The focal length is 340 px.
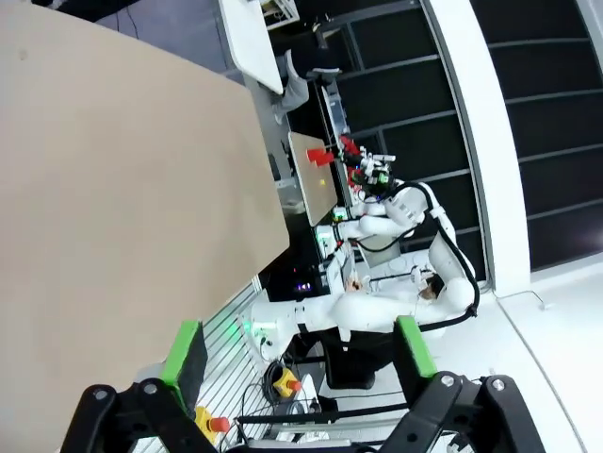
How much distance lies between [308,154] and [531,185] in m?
2.591

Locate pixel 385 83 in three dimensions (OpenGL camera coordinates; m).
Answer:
(0.921, 1.600, -3.381)

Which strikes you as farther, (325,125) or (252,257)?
(325,125)

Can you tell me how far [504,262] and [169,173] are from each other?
3831 millimetres

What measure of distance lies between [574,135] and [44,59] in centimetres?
443.1

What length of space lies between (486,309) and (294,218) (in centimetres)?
235.1

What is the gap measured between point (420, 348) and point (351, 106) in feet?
12.216

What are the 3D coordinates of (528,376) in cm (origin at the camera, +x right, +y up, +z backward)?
(185.0, -117.0, -217.0)

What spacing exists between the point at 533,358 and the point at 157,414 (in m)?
3.168

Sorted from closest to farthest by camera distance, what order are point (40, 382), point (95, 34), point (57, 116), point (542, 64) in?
point (40, 382) < point (57, 116) < point (95, 34) < point (542, 64)

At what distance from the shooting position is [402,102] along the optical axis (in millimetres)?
3403

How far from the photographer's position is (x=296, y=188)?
2.376 metres

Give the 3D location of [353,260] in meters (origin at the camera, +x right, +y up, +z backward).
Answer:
(0.514, -0.270, -3.264)

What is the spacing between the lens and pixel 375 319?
3.190 ft

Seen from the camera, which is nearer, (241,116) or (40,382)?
(40,382)

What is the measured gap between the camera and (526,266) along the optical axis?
3365mm

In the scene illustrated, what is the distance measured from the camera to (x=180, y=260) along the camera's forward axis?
610 millimetres

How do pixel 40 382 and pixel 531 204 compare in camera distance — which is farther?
pixel 531 204

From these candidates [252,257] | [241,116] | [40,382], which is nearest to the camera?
[40,382]

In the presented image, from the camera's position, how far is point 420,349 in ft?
0.377

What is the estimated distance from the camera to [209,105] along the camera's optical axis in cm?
83.4

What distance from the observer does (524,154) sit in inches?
123.06

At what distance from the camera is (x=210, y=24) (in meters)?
2.813
